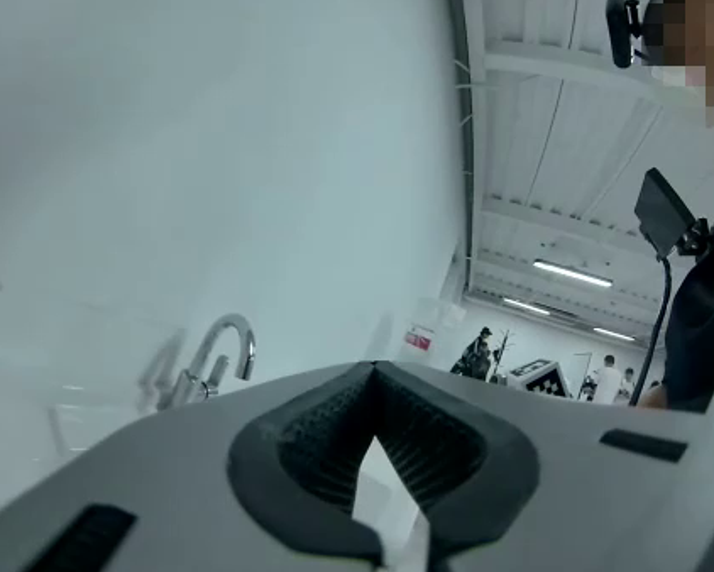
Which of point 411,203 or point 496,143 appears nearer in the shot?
point 411,203

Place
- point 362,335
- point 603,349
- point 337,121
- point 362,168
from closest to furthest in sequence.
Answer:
point 337,121 → point 362,168 → point 362,335 → point 603,349

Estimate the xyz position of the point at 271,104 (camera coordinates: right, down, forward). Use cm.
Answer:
(-18.7, -37.3, 44.3)

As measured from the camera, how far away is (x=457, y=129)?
68.89 inches

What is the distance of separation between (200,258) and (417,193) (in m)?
1.21

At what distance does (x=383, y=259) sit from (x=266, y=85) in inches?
36.38

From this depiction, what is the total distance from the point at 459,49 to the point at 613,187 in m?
1.94

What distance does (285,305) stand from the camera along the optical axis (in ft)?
2.38

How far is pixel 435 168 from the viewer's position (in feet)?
4.99

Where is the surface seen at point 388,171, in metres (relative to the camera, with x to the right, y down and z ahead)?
(0.127, -0.470, 0.984)

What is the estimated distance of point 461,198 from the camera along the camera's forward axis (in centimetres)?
265.0

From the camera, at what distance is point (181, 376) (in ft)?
1.47

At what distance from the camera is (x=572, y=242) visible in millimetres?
2870

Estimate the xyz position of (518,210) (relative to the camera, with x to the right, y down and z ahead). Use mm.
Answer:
(1972, -864, 2691)

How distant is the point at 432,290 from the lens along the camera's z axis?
262.2 centimetres

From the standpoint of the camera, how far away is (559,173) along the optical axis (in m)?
1.91

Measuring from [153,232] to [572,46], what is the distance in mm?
2148

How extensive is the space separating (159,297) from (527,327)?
7214 millimetres

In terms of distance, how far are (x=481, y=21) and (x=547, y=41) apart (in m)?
0.49

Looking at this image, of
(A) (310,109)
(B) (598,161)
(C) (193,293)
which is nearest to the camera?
(C) (193,293)

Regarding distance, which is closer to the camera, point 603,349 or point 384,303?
point 384,303

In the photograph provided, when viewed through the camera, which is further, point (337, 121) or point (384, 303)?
point (384, 303)

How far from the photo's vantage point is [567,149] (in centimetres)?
159.9
